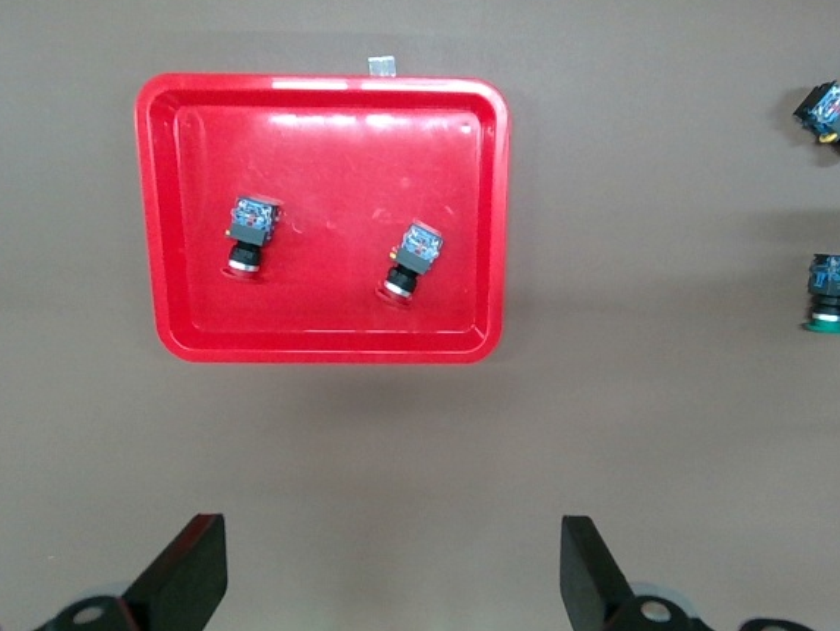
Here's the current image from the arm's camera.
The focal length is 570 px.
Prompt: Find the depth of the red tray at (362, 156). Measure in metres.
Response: approximately 0.535 metres

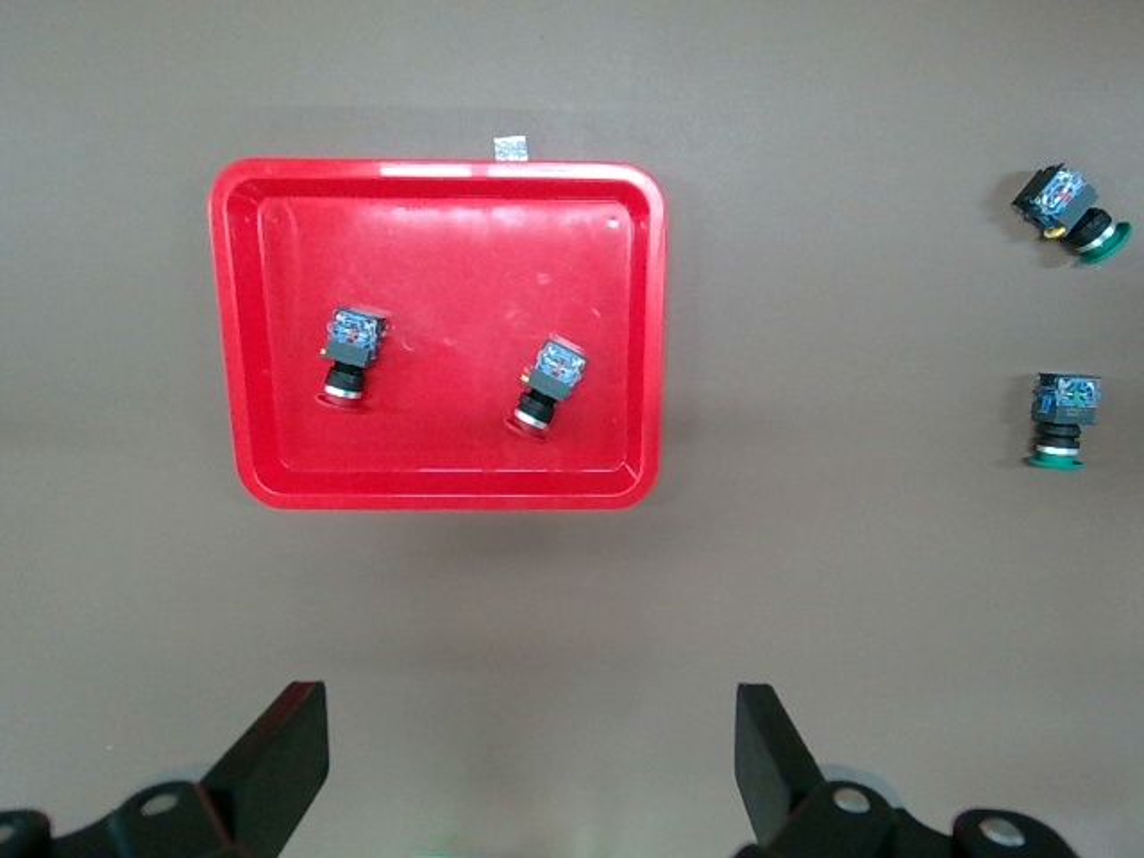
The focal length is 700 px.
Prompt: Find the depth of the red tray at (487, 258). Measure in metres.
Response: approximately 0.536 metres

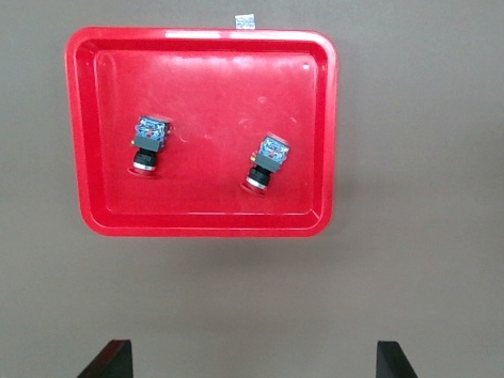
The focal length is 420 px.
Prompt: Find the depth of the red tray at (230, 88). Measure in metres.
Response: approximately 0.537 metres

